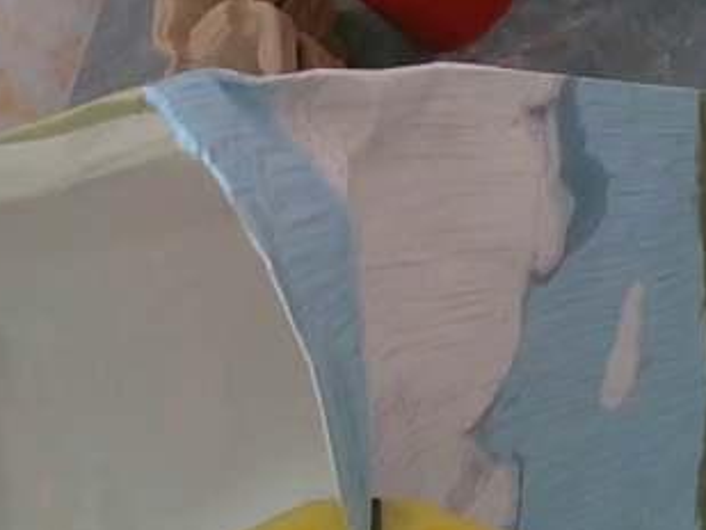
| less depth (the spot at <163, 28> vs the spot at <387, 512>) | The spot at <387, 512>. |
| less depth (the spot at <437, 403> vs the spot at <478, 62>) | The spot at <437, 403>. |
| less depth (the spot at <595, 359> vs the spot at <570, 12>) | The spot at <595, 359>. |
| the spot at <460, 320> depth estimate | 11.7 cm. |
